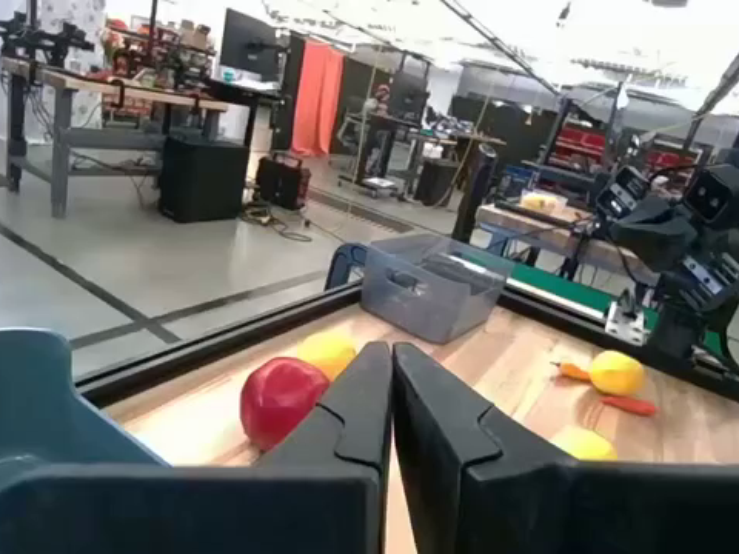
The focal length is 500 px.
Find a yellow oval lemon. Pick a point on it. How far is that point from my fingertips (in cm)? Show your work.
Where the fingertips would meet: at (395, 368), depth ~ 11.0 cm
Yellow oval lemon: at (615, 370), depth ~ 53.9 cm
Forward = object depth - fingertip depth = 53.9 - 11.0 = 42.9 cm
Right of the fingertips ~ 27.9 cm
Down from the fingertips ~ 7.8 cm
Straight-line distance = sqrt(forward**2 + right**2 + down**2) = sqrt(42.9**2 + 27.9**2 + 7.8**2) = 51.8 cm
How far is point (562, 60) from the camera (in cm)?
446.5
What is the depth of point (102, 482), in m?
0.04
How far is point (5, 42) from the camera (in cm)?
347.7
